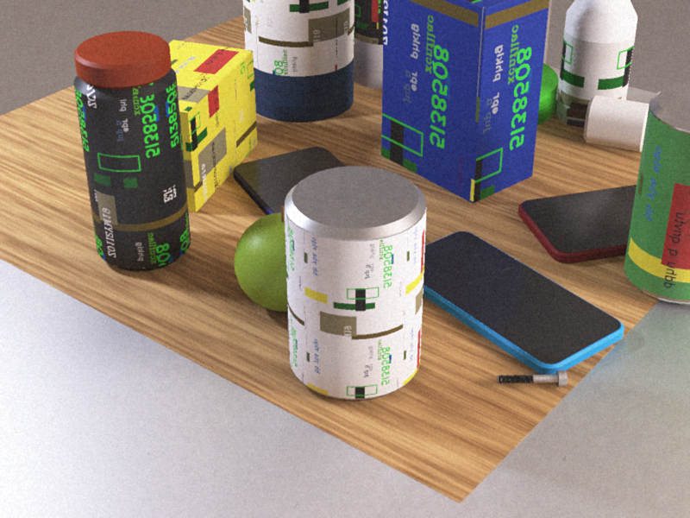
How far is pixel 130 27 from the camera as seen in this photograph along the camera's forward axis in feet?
11.47

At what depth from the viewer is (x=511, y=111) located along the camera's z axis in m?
0.79

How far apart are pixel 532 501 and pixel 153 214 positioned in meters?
0.30

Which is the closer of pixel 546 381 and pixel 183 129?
pixel 546 381

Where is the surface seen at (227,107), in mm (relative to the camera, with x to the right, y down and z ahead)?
(-84, -108, 818)

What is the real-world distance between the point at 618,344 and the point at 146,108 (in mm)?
310

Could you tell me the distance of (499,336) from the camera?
0.66m

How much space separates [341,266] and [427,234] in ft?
0.68

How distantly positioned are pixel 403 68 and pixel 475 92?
71 mm

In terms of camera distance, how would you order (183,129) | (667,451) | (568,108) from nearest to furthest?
(667,451)
(183,129)
(568,108)

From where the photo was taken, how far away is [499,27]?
2.451 feet

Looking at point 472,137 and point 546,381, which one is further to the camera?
point 472,137

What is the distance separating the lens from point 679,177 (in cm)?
65.7

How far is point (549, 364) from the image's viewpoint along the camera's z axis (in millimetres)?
640

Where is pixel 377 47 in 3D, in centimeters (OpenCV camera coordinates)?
(2.7, -17.6, 95.4)

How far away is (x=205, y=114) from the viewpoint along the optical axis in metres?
0.79

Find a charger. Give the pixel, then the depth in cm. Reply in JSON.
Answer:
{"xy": [611, 122], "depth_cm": 86.3}

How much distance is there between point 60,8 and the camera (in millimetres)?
3636

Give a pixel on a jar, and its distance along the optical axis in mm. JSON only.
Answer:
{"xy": [133, 149], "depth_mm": 683}
